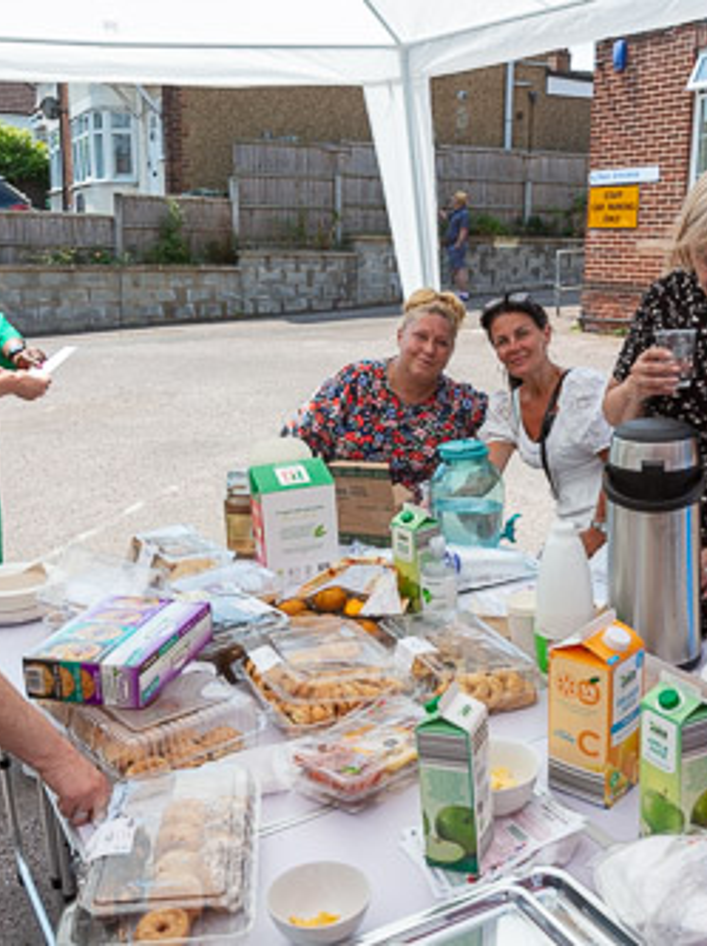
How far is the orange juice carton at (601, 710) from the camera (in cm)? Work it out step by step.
Edge pixels: (607, 611), (597, 805)
Real span ≈ 31.3 cm
Span in the image = √((607 - 597)² + (805 - 611)²) = 194 px
Focal length ≈ 940 px
Distance from the camera = focal length × real span / span in the image = 940 × 31.3 / 194 = 151.7 cm
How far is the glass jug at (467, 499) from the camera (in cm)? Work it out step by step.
Edge pixels: (466, 438), (466, 546)
Real span ≈ 34.6 cm
Span in the image = 546 - 438 = 108 px
Distance from the camera = focal length × real span / span in the image = 940 × 34.6 / 108 = 301.1 cm
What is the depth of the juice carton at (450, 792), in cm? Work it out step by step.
Edge pixels: (454, 685), (462, 874)
Real span ≈ 26.3 cm
Span in the image = √((462 - 454)² + (874 - 685)²) = 189 px
Distance from the camera = focal length × real span / span in the image = 940 × 26.3 / 189 = 130.8 cm
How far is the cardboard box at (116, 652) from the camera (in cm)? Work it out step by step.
Edge pixels: (23, 657), (197, 657)
Real span ≈ 32.5 cm
Span in the image = 197 - 23 = 174 px
Distance from the camera = focal length × real span / span in the image = 940 × 32.5 / 174 = 175.6 cm
